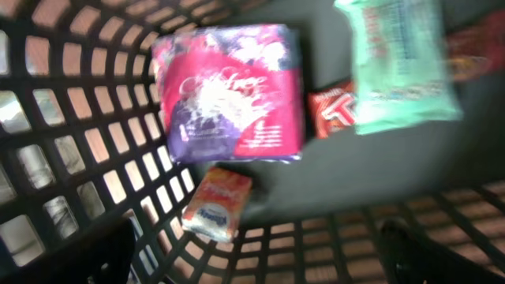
**Would rotating the camera to the left push the basket at x=90, y=173 further from the centre of view?**
no

**Which vertical edge of the picture, left or right, is nearest to the basket at x=90, y=173?**
left

